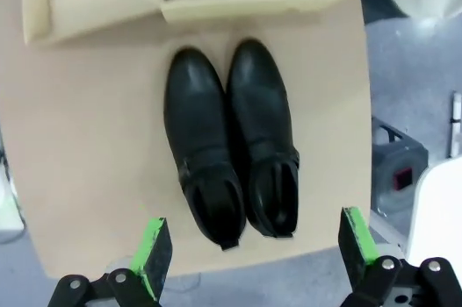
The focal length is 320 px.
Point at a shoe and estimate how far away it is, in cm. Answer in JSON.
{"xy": [195, 104], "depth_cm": 39.8}
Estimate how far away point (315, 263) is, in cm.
154.9
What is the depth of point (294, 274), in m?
1.547
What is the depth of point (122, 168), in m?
0.453
